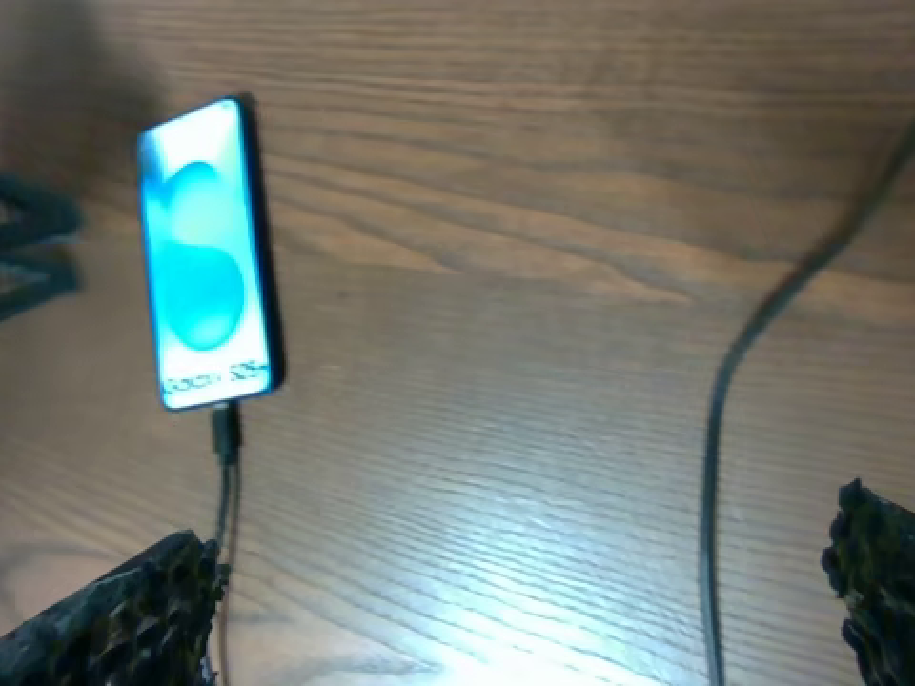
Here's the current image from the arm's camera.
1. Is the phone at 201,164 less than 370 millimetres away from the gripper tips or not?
Yes.
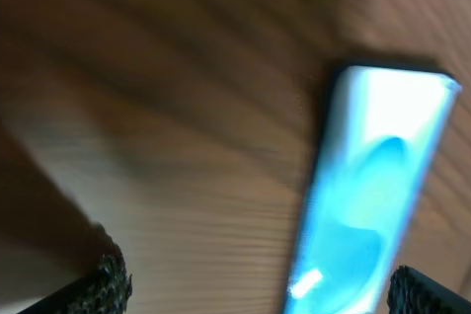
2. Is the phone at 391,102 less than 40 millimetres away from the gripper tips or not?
No.
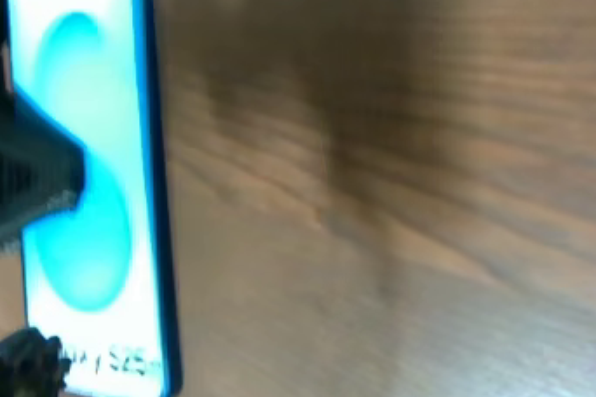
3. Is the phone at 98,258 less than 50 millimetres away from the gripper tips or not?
No.
